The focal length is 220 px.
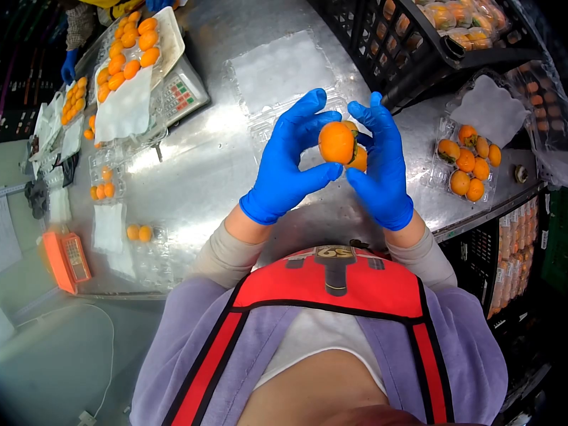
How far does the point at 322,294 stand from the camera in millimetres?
216

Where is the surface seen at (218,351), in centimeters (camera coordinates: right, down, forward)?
(-6.1, 13.3, 17.2)

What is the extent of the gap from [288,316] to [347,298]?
6.4 centimetres

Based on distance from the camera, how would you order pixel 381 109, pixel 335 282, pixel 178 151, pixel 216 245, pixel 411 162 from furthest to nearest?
pixel 178 151 → pixel 411 162 → pixel 216 245 → pixel 335 282 → pixel 381 109

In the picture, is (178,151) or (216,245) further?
(178,151)

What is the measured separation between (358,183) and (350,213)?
0.764ft

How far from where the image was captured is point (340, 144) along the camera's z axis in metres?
0.22

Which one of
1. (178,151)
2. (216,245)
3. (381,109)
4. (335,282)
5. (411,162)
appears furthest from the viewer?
(178,151)

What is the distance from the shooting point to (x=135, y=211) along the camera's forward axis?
536 millimetres

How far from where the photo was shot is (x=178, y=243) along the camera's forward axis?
540 mm

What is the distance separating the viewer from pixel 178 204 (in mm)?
516

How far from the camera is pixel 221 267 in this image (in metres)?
0.31

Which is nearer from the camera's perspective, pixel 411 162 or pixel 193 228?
pixel 411 162

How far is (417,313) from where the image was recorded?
18.8 cm

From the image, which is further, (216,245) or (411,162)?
(411,162)

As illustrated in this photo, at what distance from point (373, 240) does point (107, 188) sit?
75.8cm

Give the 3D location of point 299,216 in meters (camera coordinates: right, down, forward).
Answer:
(0.033, 0.007, 0.479)

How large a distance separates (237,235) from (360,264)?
164 mm

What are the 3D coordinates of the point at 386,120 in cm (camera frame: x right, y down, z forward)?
(10.5, -9.3, 19.1)

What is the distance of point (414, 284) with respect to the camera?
224 mm

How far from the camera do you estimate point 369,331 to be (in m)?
0.18

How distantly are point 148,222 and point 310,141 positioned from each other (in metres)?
0.52

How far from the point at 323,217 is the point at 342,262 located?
208 millimetres
